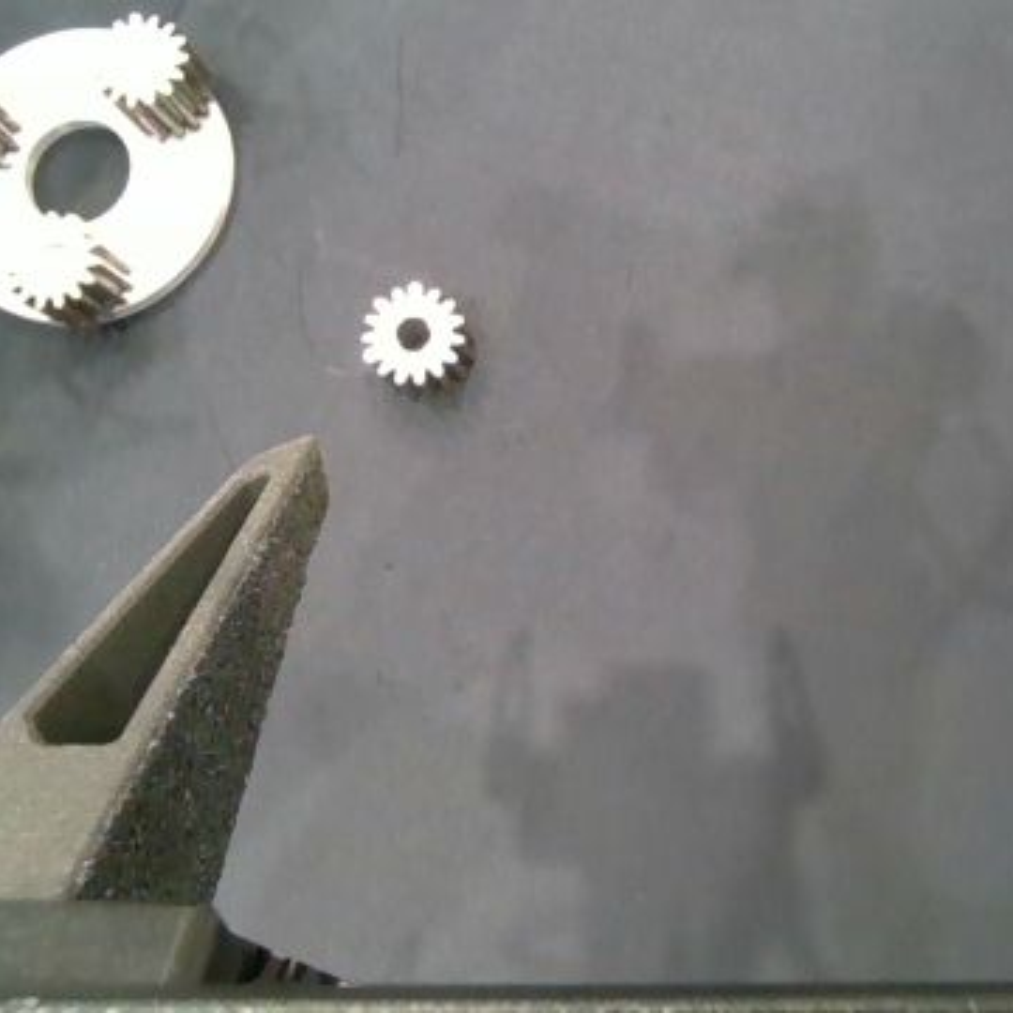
[request] Can you tell whether the smaller gear at (420, 347) is broader than 0.1 meters?
[reply] Nope.
